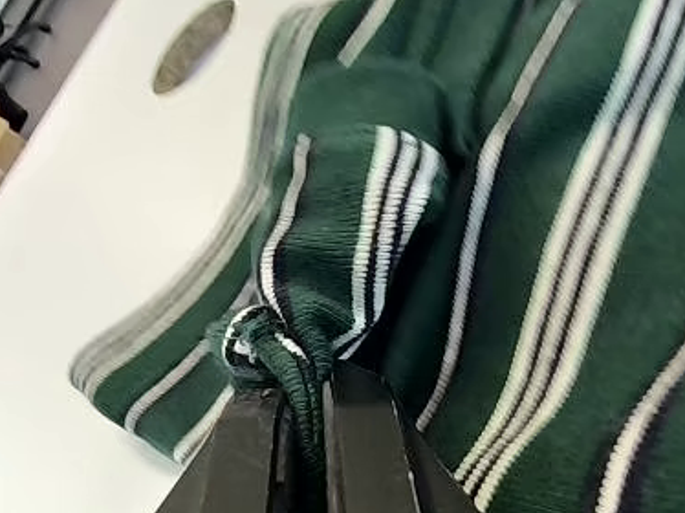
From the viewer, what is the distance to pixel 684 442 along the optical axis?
6.8 centimetres

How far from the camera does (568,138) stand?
4.23 inches

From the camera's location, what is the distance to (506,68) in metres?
0.124

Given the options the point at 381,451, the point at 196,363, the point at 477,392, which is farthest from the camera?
the point at 196,363

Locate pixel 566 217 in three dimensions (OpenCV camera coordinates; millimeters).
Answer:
(37, -6, 99)

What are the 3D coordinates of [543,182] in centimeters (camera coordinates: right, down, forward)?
(3.4, -1.2, 10.5)

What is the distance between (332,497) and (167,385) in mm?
80

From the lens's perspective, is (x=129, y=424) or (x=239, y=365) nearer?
(x=239, y=365)

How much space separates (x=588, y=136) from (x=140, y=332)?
0.367 ft

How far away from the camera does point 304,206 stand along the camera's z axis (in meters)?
0.102

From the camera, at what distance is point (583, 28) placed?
0.127 m

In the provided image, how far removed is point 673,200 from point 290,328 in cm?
6.1

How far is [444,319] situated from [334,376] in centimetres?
3.1

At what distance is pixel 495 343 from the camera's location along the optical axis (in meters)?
0.095

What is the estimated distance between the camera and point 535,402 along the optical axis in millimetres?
85

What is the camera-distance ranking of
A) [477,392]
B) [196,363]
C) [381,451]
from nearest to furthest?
[381,451]
[477,392]
[196,363]

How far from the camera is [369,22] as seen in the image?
0.150 metres

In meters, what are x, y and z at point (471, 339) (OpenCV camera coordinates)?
(0.022, 0.015, 0.098)

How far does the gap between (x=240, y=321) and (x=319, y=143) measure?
0.040m

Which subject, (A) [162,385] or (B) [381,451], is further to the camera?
(A) [162,385]

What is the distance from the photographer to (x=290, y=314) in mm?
87

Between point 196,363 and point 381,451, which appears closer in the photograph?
point 381,451
